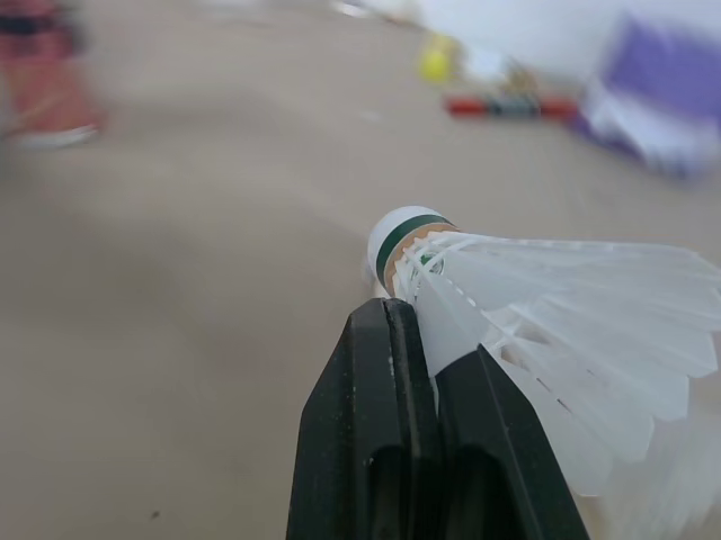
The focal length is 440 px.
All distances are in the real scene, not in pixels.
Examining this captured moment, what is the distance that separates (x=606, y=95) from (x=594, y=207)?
136 millimetres

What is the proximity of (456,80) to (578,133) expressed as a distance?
0.427 ft

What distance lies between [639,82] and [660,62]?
0.062 ft

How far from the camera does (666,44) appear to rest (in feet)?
1.113

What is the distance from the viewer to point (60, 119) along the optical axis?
0.274 m

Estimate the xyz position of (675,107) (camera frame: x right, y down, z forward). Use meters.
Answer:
(0.255, -0.134, 0.355)

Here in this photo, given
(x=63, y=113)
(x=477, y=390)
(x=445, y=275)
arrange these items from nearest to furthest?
(x=477, y=390) → (x=445, y=275) → (x=63, y=113)

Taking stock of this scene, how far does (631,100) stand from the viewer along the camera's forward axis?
0.365 metres

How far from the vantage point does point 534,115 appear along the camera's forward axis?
402mm

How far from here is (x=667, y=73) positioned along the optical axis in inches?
13.75

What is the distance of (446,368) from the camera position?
0.067 meters

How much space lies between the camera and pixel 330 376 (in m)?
0.069

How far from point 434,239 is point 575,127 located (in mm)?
352

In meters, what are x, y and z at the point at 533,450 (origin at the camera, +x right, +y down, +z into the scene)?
(0.023, 0.025, 0.060)

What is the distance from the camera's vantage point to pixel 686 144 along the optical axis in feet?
1.193

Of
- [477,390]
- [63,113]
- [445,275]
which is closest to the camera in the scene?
[477,390]

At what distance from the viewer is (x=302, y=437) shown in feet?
0.205

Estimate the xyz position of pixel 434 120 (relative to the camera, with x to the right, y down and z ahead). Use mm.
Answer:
(61, -127, 372)

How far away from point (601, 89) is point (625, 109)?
0.088 feet

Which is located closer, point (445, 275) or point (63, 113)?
point (445, 275)
